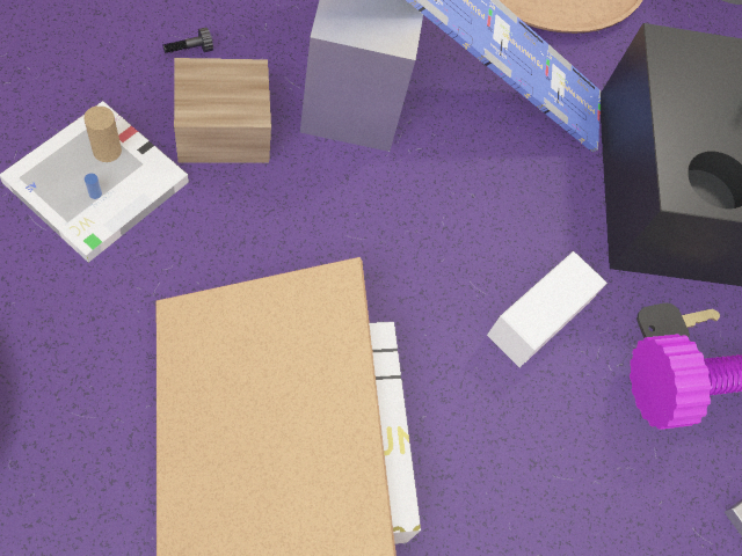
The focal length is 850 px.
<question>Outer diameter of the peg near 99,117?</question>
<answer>1.6 centimetres</answer>
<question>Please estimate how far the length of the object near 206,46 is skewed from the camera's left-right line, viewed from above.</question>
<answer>23°</answer>
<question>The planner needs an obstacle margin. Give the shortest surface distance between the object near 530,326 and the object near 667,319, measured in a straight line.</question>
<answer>2.9 centimetres</answer>
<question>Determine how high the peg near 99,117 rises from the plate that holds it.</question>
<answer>3.1 centimetres</answer>
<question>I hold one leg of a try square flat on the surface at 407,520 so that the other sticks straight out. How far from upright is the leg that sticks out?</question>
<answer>0°</answer>
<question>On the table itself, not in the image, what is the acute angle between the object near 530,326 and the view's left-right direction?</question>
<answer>43°</answer>
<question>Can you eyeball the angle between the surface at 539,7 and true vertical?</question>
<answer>90°</answer>
